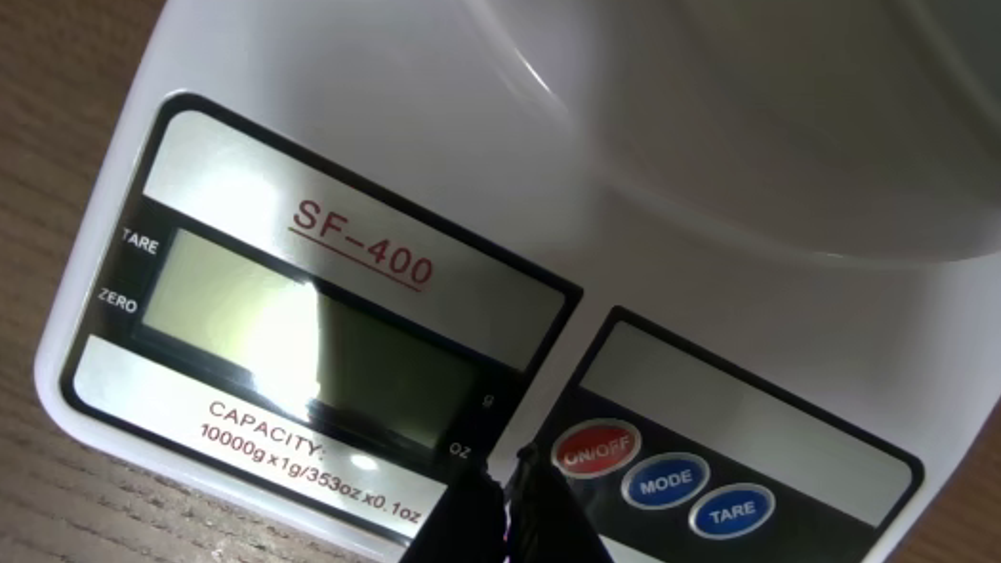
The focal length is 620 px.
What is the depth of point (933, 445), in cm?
11.1
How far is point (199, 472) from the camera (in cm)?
10.4
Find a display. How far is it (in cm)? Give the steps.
Location: (340, 367)
Endpoints: (158, 276), (449, 424)
Size in the image = √((449 - 158)² + (424 - 276)²) = 326 px
Actual size ≈ 5.1 cm
Depth = focal length · actual size / size in the image = 620 · 5.1 / 326 = 9.7 cm
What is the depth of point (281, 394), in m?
0.101
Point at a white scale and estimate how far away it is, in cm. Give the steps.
Location: (378, 294)
Endpoints: (115, 132), (950, 474)
Size in the image = √((950 - 115)² + (474 - 132)²) = 902 px
Actual size ≈ 15.1 cm
Depth = focal length · actual size / size in the image = 620 · 15.1 / 902 = 10.4 cm
